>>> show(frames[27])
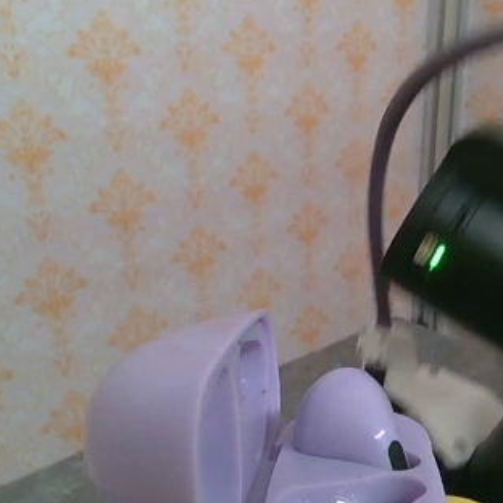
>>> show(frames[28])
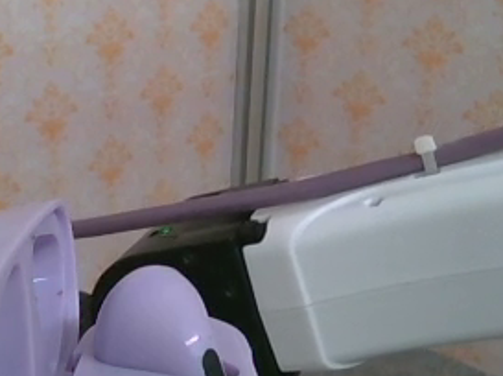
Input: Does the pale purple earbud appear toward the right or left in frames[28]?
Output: left
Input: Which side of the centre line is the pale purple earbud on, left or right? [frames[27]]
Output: right
